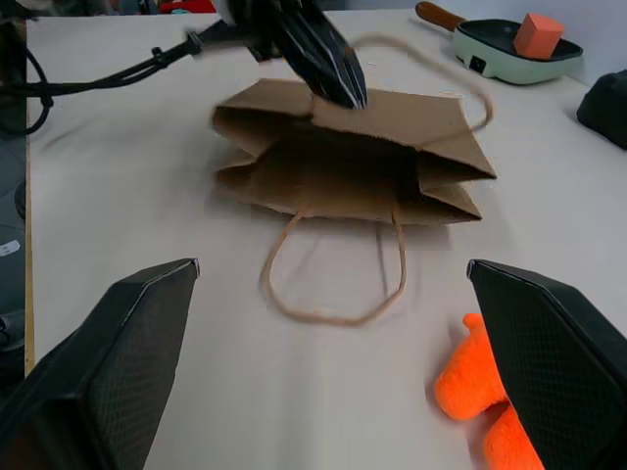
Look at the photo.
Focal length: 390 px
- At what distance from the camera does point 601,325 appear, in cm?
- 6.4 centimeters or so.
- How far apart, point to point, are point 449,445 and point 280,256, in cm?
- About 14.9 centimeters, straight-line.
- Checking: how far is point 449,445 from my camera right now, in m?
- I'd say 0.193 meters.
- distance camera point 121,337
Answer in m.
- That's 0.063 meters.
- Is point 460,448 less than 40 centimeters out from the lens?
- Yes
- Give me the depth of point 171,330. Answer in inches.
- Roughly 3.2 inches from the viewpoint.
